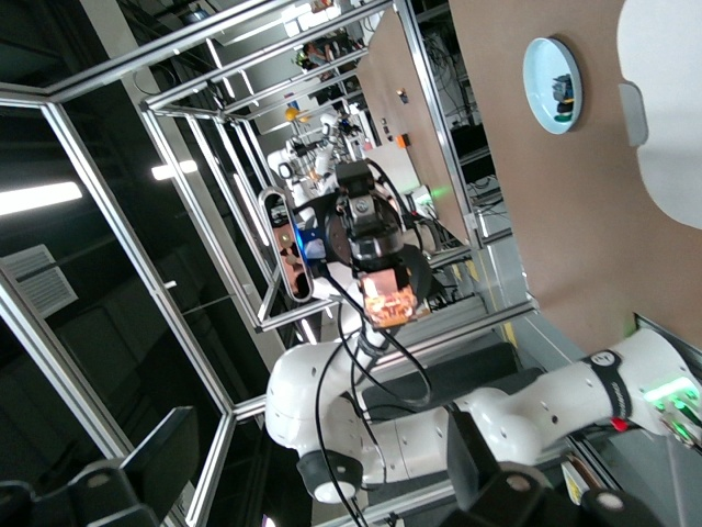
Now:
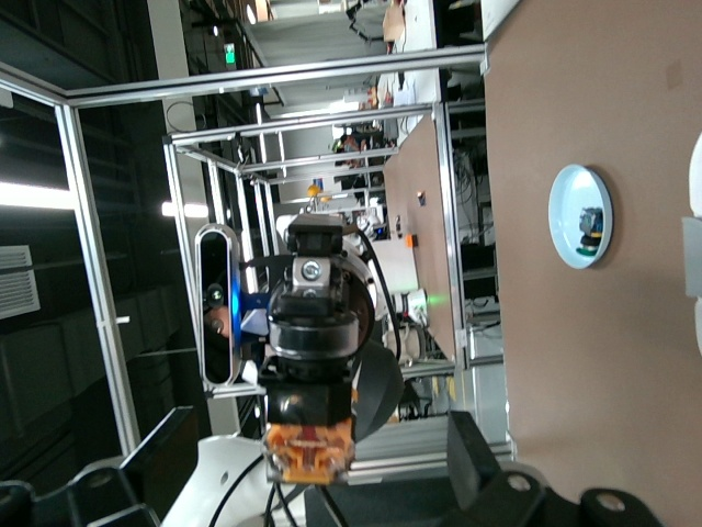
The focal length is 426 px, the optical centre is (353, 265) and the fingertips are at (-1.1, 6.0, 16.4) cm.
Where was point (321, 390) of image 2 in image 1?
[389, 272]
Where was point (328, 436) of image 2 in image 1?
[400, 296]
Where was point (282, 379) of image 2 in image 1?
[365, 273]
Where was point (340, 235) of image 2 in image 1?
[372, 176]
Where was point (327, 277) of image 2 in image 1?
[372, 207]
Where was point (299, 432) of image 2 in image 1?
[384, 298]
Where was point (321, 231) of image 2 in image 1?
[359, 178]
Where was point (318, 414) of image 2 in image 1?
[391, 286]
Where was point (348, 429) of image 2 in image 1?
[410, 290]
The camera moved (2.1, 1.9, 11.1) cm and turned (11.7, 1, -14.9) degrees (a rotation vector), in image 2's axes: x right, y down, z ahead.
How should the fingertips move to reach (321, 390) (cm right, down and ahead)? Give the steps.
Match in image 1: (389, 272)
Lens distortion: small
With the camera's turn undone = (389, 272) rotated by (-11.7, -1, 14.9) degrees = (368, 368)
Shift in x = 368 − 321 = 47 px
Pixels from centre = 368 − 353 = 15 px
Depth = (focal length × move right − pixels from centre × move ahead) ÷ shift = (426 × 2.1 − 15 × 11.1) ÷ 47 = (894.6 − 166.5) ÷ 47 = 728.1 ÷ 47 = 15.5 cm
Right of the camera = (x − centre x) × depth ÷ focal length = (321 − 353) × 15.5 ÷ 426 = -1.2 cm
Down from the camera = (y − centre y) × depth ÷ focal length = (390 − 265) × 15.5 ÷ 426 = 4.5 cm
Offset = (right, down, depth) − fingertips = (-1.2, 4.5, 15.5) − (-1.1, 6.0, 16.4) = (-0.1, -1.5, -0.9) cm
Would closing now pinch that exact spot? maybe
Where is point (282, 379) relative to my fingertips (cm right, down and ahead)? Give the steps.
Match in image 1: (365, 273)
Lens distortion: small
With the camera's turn undone = (365, 273) rotated by (-11.7, -1, 14.9) degrees = (344, 363)
Shift in x = 344 − 282 = 62 px
Pixels from centre = 344 − 353 = -9 px
Depth = (focal length × move right − pixels from centre × move ahead) ÷ shift = (426 × 2.1 − (-9) × 11.1) ÷ 62 = (894.6 − (-99.9)) ÷ 62 = 994.5 ÷ 62 = 16.0 cm
Right of the camera = (x − centre x) × depth ÷ focal length = (282 − 353) × 16.0 ÷ 426 = -2.7 cm
Down from the camera = (y − centre y) × depth ÷ focal length = (379 − 265) × 16.0 ÷ 426 = 4.3 cm
Offset = (right, down, depth) − fingertips = (-2.7, 4.3, 16.0) − (-1.1, 6.0, 16.4) = (-1.6, -1.7, -0.4) cm
Would closing now pinch that exact spot? maybe
